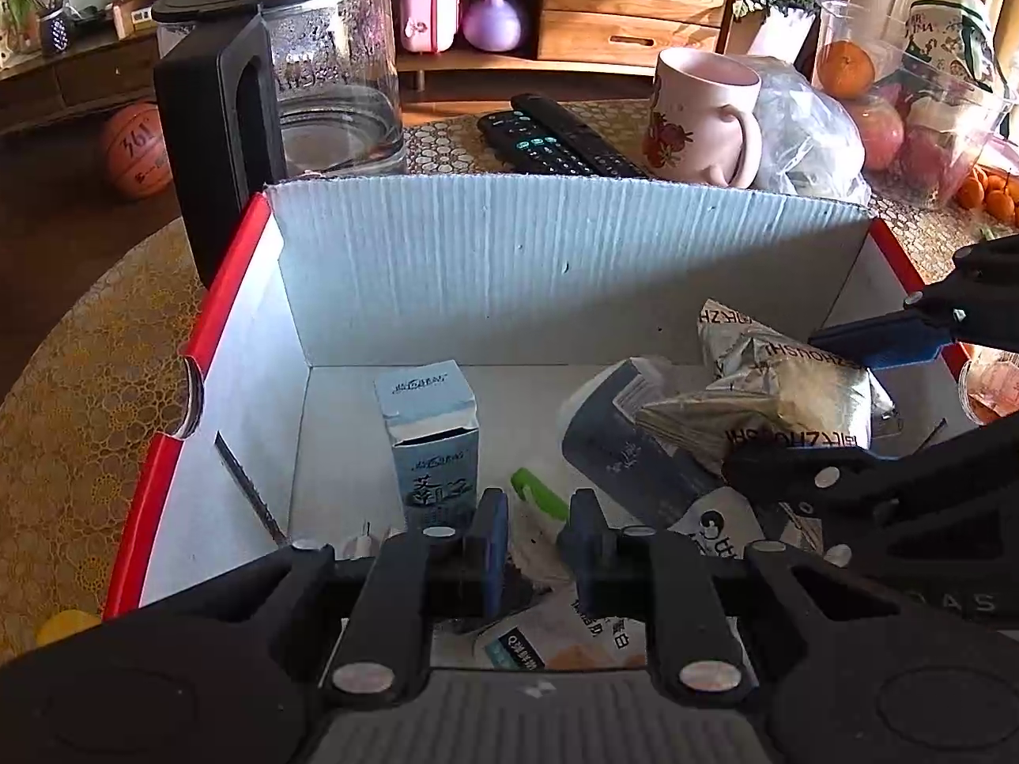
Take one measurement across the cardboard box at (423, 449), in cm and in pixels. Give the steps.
Real size ≈ 2.9 cm
Edge pixels: (393, 457), (477, 437)
Size in the image = √((477 - 393)² + (457 - 437)²) = 86 px
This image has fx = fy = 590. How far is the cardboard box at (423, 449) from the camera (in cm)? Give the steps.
Distance = focal length · real size / size in the image = 590 · 2.9 / 86 = 19.9 cm
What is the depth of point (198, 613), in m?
0.068
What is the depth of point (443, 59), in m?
1.418
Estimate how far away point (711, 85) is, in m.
0.374
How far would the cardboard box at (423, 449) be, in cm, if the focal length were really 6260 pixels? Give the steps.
Distance = focal length · real size / size in the image = 6260 · 2.9 / 86 = 211.1 cm
